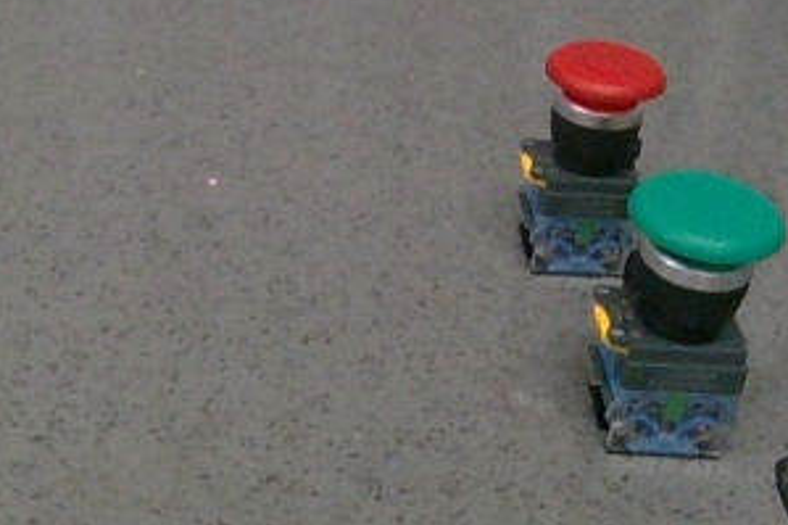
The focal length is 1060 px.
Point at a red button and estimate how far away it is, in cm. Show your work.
Location: (604, 75)
Edges: (549, 76), (665, 76)
Apparent size = 665 - 549 = 116 px
Actual size ≈ 3.6 cm
Depth = focal length × actual size / apparent size = 1060 × 3.6 / 116 = 32.9 cm
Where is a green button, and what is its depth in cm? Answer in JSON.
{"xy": [704, 217], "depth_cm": 25.8}
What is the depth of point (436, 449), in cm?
29.3
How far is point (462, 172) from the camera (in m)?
0.42
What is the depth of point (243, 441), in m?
0.29
